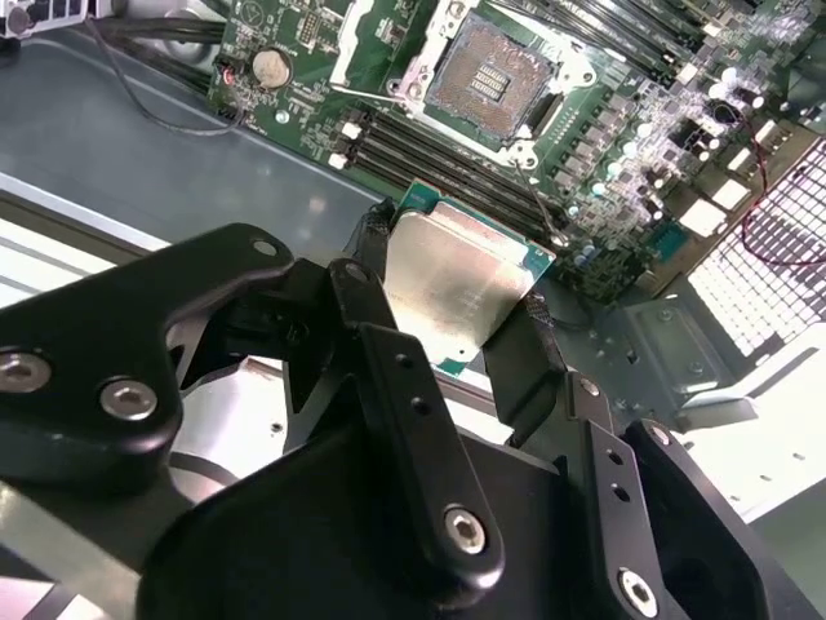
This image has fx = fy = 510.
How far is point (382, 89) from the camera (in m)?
0.295
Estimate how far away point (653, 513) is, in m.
0.101
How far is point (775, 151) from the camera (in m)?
0.289
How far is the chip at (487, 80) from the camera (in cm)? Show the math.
True span ≈ 5.7 cm
Endpoints: (445, 55), (530, 106)
Apparent span = √((530 - 445)² + (106 - 55)²) = 99 px
Distance from the camera = focal length · true span / apparent span = 510 · 5.7 / 99 = 29.4 cm
